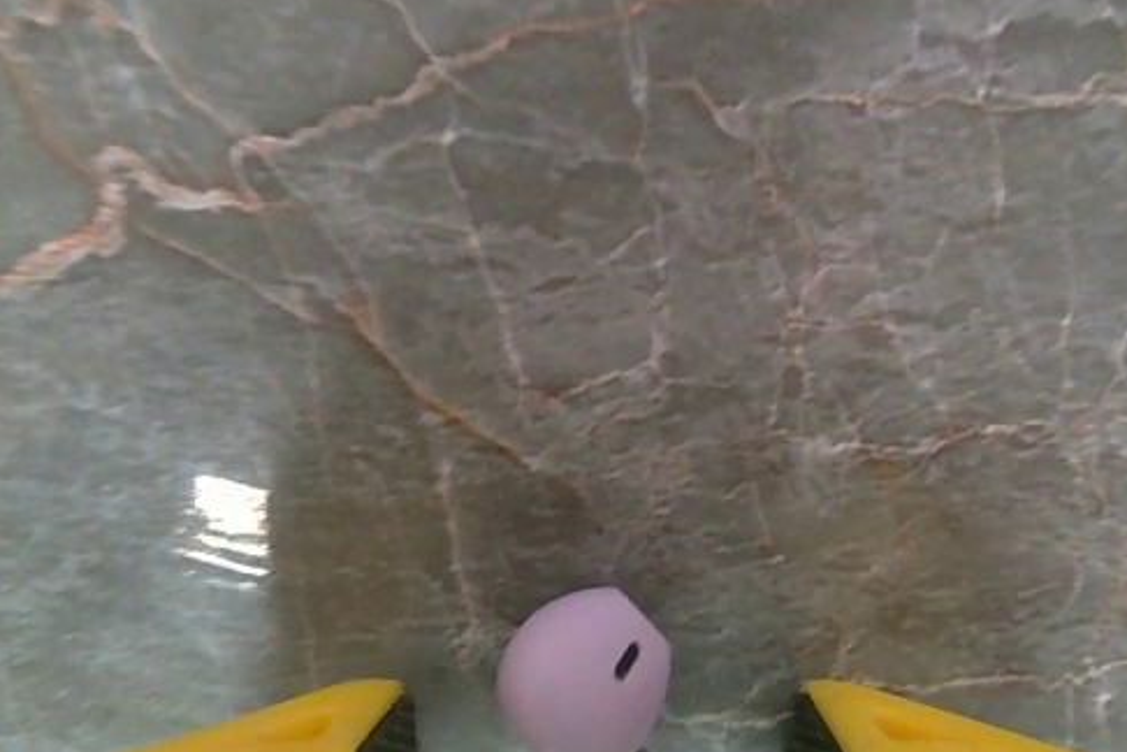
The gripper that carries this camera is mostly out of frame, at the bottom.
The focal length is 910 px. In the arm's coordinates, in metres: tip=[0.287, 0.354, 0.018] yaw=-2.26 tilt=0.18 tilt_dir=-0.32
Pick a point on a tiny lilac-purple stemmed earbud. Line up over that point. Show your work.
Tiny lilac-purple stemmed earbud: pixel (583, 671)
Going straight down, the gripper lands at: (604, 721)
Offset right in the picture ≈ -0.001 m
Offset up in the picture ≈ 0.011 m
Picture right, in the arm's axes = (cos(yaw), sin(yaw)) = (cos(-2.26), sin(-2.26)) = (-0.636, -0.772)
Picture up, in the arm's axes = (-sin(yaw), cos(yaw)) = (0.772, -0.636)
Move = offset right × picture right + offset up × picture up = -0.001 × (-0.636, -0.772) + 0.011 × (0.772, -0.636) = (0.009, -0.006) m
New position = tip + move = (0.287, 0.354) + (0.009, -0.006) = (0.296, 0.348) m
Distance to move = √(0.009² + (-0.006)²) = 0.011 m
Lined up before the move (within 0.02 m)? 0.011 < 0.02, so yes
